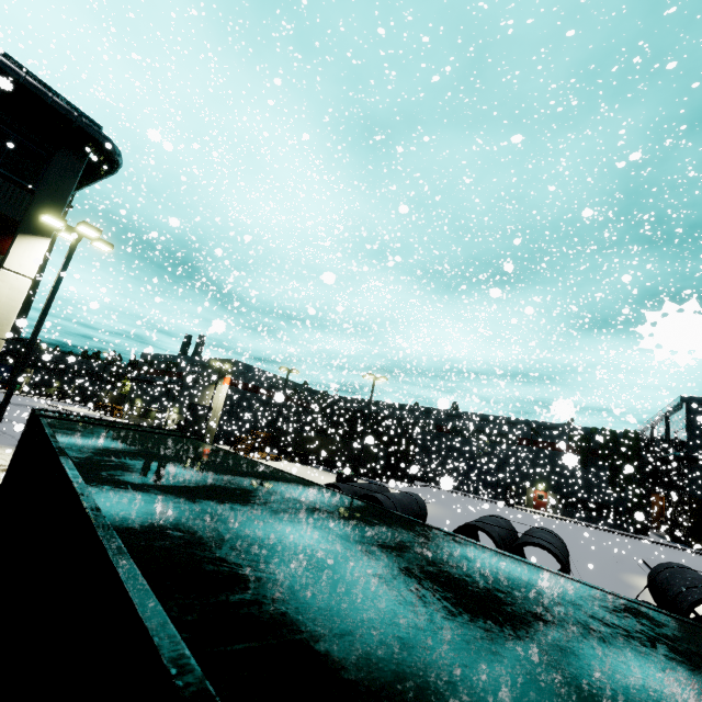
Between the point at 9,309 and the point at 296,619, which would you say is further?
the point at 9,309

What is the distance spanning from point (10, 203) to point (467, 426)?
46.0 m

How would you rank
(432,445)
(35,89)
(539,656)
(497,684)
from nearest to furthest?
1. (497,684)
2. (539,656)
3. (35,89)
4. (432,445)

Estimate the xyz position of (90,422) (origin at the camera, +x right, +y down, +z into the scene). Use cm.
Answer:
(-333, 92, 449)

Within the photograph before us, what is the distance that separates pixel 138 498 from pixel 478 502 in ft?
149

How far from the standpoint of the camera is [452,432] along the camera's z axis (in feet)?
168

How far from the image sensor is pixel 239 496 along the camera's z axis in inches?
82.9

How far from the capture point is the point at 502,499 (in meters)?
45.3

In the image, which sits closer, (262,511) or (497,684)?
(497,684)

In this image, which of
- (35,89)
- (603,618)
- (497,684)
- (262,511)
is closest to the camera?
(497,684)

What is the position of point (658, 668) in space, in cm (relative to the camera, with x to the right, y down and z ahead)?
(88, 90, 100)

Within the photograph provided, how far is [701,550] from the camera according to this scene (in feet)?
116

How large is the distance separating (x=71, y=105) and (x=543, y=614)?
70.4 feet

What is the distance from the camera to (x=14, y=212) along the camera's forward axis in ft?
44.2

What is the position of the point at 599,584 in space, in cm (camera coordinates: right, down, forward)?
(1136, 1066, 1605)

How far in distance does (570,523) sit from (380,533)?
47178 mm

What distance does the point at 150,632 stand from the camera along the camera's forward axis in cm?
70

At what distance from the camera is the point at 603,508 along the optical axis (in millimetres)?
40188

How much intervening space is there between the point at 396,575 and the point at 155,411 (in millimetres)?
58833

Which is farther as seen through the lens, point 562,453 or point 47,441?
point 562,453

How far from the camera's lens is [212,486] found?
7.30 ft

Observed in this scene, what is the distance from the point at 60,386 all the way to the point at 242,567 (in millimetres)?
95829

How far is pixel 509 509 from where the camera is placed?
40250 millimetres
